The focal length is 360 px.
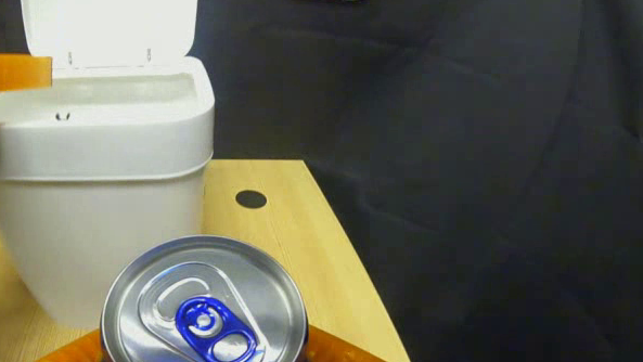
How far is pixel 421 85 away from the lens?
0.592 metres

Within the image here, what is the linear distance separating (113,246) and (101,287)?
0.068 metres

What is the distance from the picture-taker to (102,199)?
0.644ft

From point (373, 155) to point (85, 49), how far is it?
543 mm

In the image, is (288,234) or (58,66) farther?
(288,234)

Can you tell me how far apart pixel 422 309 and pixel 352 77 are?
0.598m

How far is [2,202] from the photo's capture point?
0.549 feet

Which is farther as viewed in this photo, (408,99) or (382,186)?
(382,186)

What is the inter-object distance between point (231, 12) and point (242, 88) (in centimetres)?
14.6

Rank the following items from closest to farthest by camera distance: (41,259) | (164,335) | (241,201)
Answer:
(164,335)
(41,259)
(241,201)

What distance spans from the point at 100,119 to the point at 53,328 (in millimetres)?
289

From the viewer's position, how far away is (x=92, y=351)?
93 mm

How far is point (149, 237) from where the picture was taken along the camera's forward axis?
0.233 meters

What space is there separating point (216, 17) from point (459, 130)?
0.451 meters

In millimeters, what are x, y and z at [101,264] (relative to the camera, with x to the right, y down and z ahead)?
(-172, 80, 234)

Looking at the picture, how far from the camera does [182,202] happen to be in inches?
9.00

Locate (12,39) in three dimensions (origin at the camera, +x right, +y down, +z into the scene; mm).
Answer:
(-428, -251, 321)

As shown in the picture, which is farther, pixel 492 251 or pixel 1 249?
pixel 492 251

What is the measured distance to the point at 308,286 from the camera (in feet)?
1.410

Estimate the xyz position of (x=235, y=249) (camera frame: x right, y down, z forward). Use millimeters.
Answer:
(-26, 25, 105)

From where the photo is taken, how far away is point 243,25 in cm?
45.1

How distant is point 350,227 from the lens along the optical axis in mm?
771

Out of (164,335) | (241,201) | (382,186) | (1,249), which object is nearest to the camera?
(164,335)
